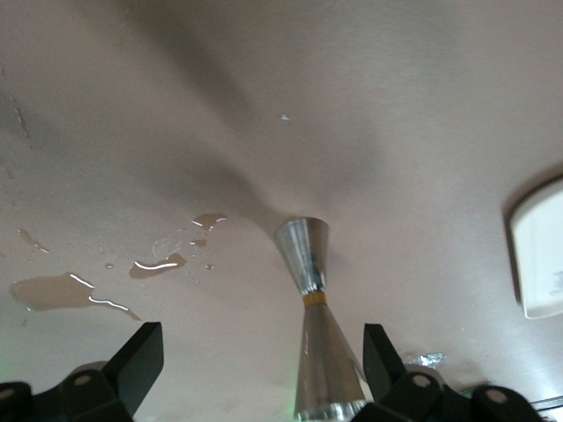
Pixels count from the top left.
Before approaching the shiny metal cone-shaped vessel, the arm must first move 1.3 in right and 0.9 in down.
